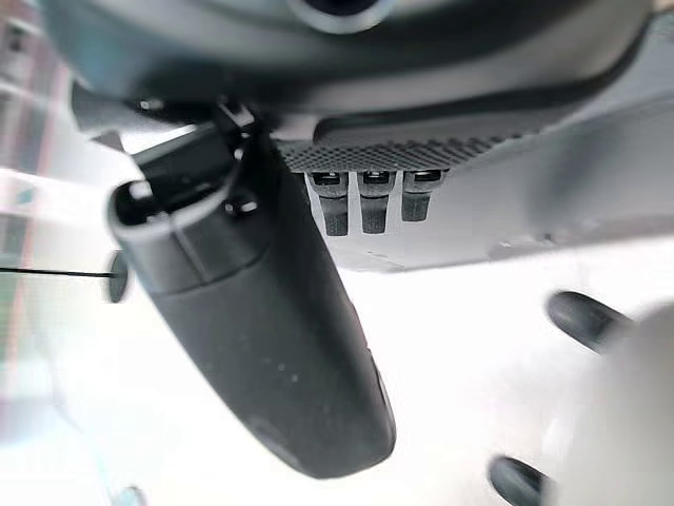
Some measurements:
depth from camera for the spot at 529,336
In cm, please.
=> 53.0
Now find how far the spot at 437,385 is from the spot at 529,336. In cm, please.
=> 18.4
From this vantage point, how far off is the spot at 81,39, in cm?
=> 4.1
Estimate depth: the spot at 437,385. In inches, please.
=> 23.6
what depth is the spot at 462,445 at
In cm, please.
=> 56.3
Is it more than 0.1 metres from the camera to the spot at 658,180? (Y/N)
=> Y.
